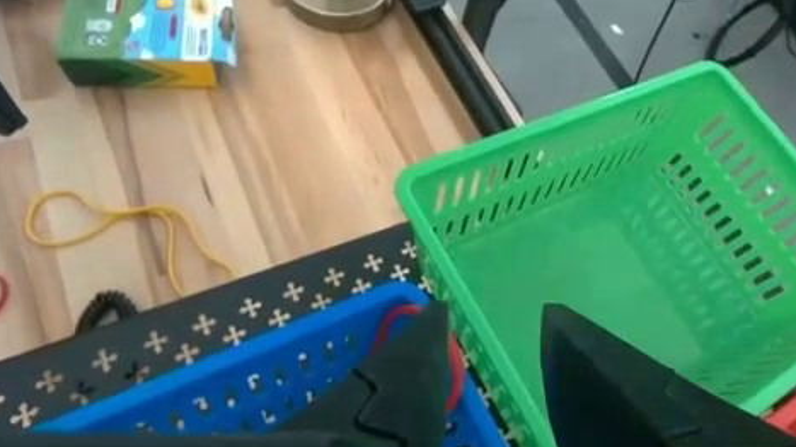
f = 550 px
1. If each half of the frame held a separate inventory, which half's inventory, left or right, would be missing the small green printed cardboard box at (147,36)?
right
2. Is the pixel column number of the small green printed cardboard box at (147,36) lower than that of the image's centre column?
yes
